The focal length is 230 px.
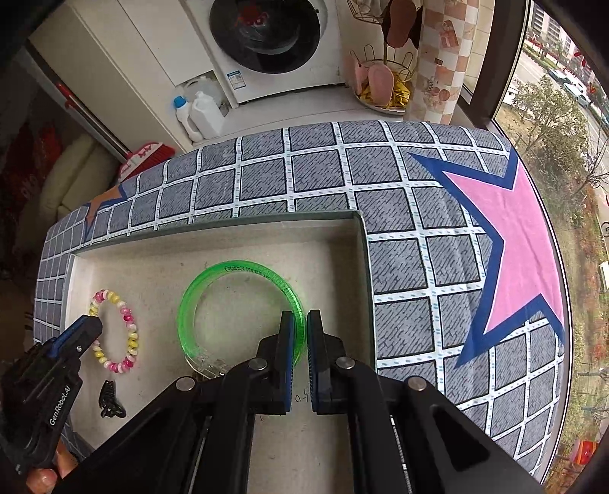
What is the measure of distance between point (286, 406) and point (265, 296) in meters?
0.085

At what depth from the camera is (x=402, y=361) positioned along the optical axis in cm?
11.9

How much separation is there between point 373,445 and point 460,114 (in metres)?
1.185

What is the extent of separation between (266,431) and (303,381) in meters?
0.044

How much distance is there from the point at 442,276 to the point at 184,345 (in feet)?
0.548

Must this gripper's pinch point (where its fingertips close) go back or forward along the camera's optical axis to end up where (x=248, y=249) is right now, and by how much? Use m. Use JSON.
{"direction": "forward", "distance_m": 0.026}

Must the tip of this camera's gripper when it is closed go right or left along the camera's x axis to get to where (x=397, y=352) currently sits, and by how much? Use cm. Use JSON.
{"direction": "right", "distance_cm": 5.7}

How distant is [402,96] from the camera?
0.809 meters

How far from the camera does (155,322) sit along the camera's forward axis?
0.154 m

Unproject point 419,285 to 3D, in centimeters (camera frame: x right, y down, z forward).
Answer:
(7.4, 1.6, 13.0)

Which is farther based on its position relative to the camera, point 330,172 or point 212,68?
point 212,68

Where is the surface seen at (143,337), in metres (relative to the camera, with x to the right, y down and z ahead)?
(-0.126, 0.064, 0.152)

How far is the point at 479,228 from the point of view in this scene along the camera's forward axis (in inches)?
5.19

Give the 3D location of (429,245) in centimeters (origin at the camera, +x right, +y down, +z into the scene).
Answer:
(8.6, -0.9, 13.7)

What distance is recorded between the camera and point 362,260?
0.380 feet

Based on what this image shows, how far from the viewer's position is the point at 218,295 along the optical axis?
0.488 ft

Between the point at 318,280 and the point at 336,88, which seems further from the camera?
the point at 336,88

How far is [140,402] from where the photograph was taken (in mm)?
135

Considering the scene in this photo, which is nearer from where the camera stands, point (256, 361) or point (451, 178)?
point (256, 361)

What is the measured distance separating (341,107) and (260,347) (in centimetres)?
115.4

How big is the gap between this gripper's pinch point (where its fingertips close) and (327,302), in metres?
0.021

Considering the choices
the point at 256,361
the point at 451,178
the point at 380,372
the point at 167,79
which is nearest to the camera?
the point at 256,361

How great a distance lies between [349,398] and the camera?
0.062 meters

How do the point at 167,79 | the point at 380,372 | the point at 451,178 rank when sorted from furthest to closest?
the point at 167,79
the point at 451,178
the point at 380,372

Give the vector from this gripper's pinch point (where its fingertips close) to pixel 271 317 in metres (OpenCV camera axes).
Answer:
(-0.017, -0.001, 0.009)

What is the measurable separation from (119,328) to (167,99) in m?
1.150

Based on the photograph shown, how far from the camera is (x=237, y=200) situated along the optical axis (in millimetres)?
174
